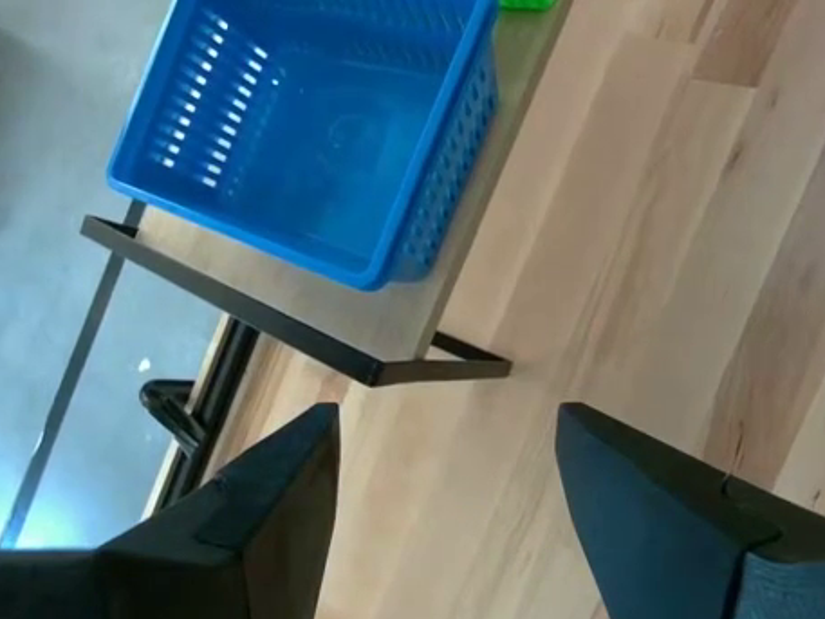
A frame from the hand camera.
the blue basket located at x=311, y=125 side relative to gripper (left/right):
left
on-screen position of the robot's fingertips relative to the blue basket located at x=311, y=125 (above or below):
below
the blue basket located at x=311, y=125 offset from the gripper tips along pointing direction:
20 cm
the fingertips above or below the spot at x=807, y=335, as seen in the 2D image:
below
